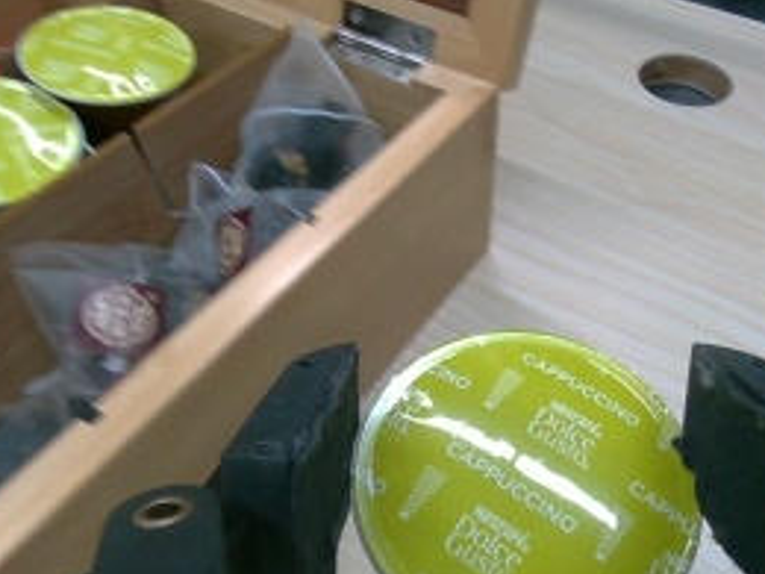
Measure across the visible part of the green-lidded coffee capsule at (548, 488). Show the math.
Physical size ≈ 4.4 cm
Endpoints: (360, 536), (677, 456)
Size in pixels = sqrt((677 - 360)^2 + (536 - 456)^2) = 327 px
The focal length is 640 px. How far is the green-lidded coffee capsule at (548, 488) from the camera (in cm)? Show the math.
Depth = focal length * physical size / size in pixels = 640 * 4.4 / 327 = 8.6 cm
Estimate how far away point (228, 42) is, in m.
0.240
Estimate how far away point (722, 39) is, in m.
0.366
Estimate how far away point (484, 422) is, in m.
0.087
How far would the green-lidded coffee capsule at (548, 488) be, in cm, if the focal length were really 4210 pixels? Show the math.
Depth = focal length * physical size / size in pixels = 4210 * 4.4 / 327 = 56.6 cm
